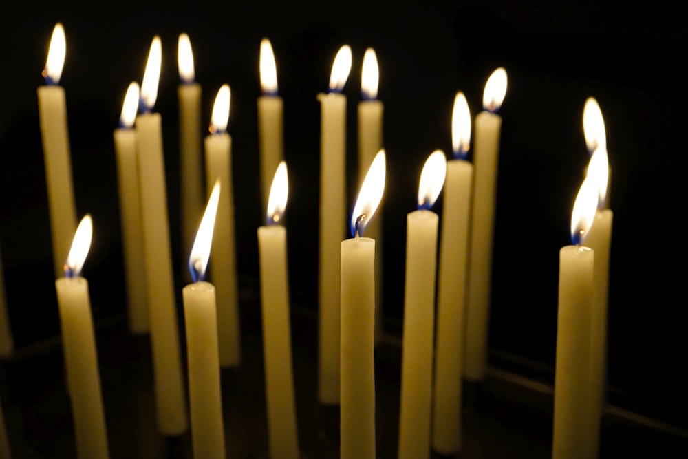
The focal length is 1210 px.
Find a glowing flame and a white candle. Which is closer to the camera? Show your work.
Glowing flame: pixel (204, 237), depth ≈ 45.6 cm
White candle: pixel (160, 257), depth ≈ 53.6 cm
Depths: 45.6 < 53.6
Closer to the camera: glowing flame
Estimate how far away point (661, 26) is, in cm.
51.4
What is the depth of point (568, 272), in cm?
42.3
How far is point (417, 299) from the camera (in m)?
0.455
